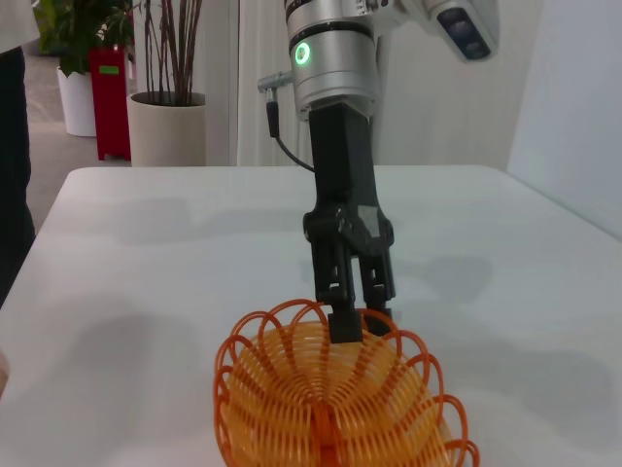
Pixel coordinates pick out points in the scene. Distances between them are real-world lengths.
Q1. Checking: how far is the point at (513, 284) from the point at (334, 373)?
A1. 23.2 cm

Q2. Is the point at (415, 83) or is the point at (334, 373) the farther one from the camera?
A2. The point at (415, 83)

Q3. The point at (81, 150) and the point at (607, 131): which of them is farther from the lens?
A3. The point at (81, 150)

